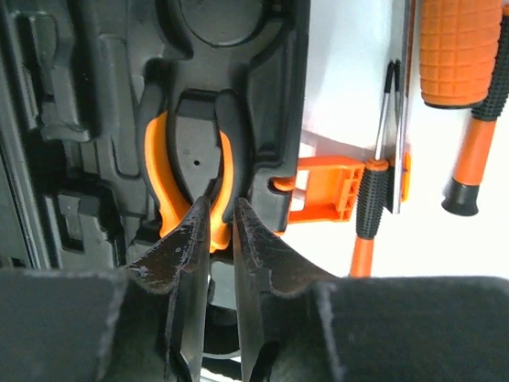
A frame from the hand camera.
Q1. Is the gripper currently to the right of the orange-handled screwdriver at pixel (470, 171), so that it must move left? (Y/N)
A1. N

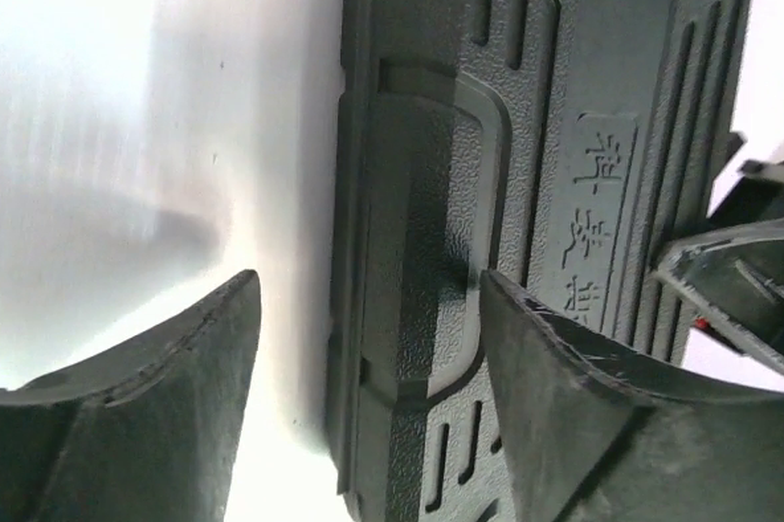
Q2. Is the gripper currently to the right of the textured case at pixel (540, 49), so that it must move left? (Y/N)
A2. N

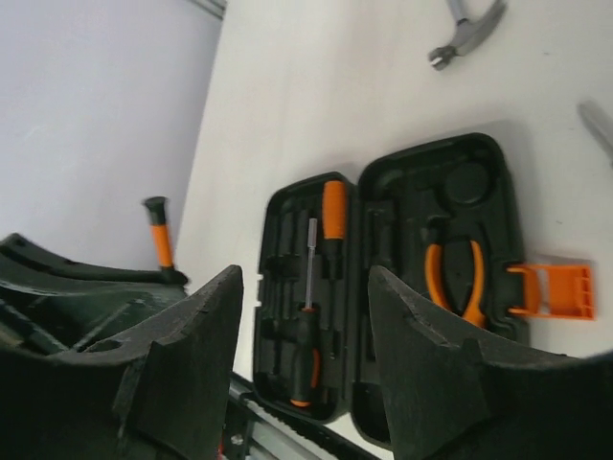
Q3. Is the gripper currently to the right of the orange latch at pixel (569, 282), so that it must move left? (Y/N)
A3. N

